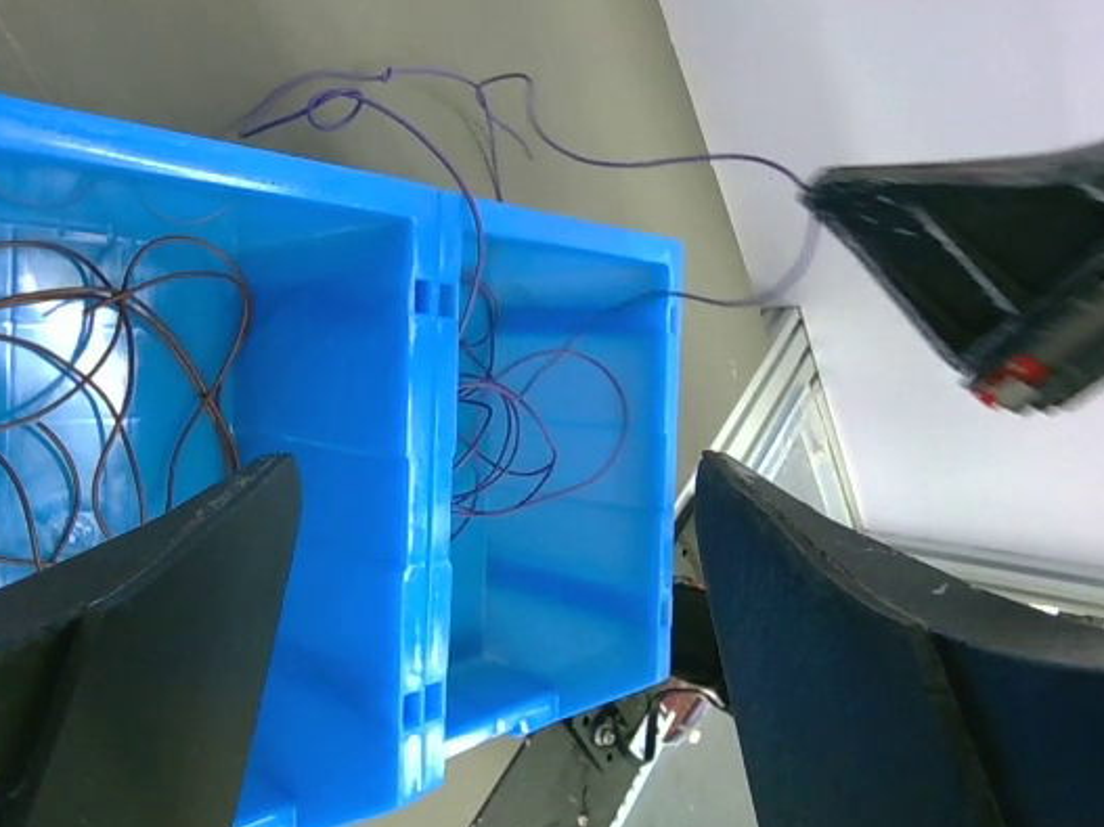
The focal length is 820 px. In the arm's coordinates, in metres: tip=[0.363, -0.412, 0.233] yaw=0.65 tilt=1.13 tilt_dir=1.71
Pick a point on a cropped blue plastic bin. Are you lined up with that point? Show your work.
Cropped blue plastic bin: at (562, 580)
Spot straight below the gripper: (88, 437)
Offset right in the image: about 0.213 m
Offset up in the image: about -0.078 m
Image right, in the arm's axes = (cos(yaw), sin(yaw)) = (cos(0.65), sin(0.65)) = (0.796, 0.605)
Image up, in the arm's axes = (-sin(yaw), cos(yaw)) = (-0.605, 0.796)
Move = offset right * image right + offset up * image up = 0.213 * (0.796, 0.605) + (-0.078) * (-0.605, 0.796) = (0.217, 0.067) m
New position = tip + move = (0.363, -0.412) + (0.217, 0.067) = (0.580, -0.345) m
Length of the move = sqrt(0.217^2 + 0.067^2) = 0.227 m
Lined up (within 0.02 m)? 0.227 >= 0.02, so no
